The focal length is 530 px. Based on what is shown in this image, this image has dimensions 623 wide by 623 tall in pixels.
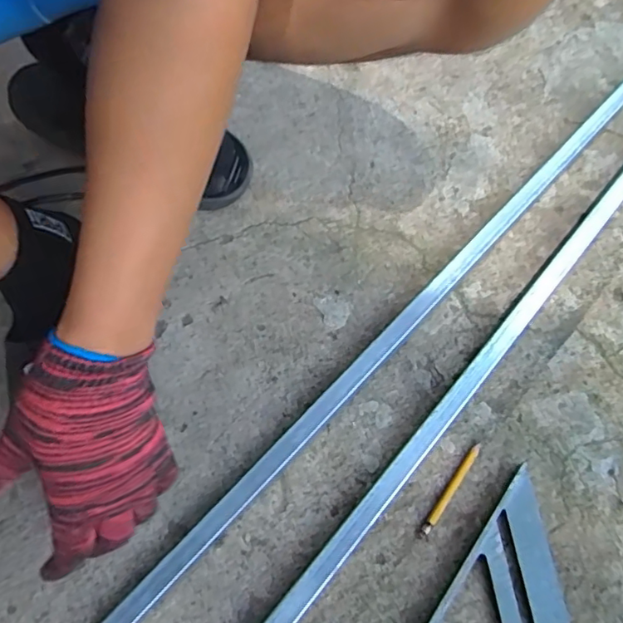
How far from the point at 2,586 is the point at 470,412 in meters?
0.44

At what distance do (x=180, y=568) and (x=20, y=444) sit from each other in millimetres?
179

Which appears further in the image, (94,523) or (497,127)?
(497,127)

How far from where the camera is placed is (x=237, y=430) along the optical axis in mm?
511

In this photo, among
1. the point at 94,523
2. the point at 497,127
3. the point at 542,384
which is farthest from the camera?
the point at 497,127

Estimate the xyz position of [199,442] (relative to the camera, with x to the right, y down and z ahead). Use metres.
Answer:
(-0.104, 0.124, 0.509)

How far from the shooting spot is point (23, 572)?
47.3 cm

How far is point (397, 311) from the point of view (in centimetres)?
55.0

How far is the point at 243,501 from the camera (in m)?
0.47

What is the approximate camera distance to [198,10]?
267mm

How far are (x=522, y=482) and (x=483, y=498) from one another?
38 millimetres

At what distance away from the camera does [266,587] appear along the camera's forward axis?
0.45 meters

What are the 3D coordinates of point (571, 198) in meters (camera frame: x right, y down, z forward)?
(0.296, -0.128, 0.587)

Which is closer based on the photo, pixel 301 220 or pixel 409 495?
pixel 409 495

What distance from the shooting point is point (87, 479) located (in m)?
0.34

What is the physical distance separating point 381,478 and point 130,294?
0.866ft

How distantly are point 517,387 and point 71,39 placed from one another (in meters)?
0.52

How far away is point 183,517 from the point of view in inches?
18.85

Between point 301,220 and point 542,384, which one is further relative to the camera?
point 301,220

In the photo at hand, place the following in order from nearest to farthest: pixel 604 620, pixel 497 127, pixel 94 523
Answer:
pixel 94 523, pixel 604 620, pixel 497 127

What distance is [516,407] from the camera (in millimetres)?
496

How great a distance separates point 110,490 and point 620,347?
18.56 inches

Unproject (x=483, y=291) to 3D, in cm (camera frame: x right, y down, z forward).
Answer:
(18.1, -2.0, 54.9)
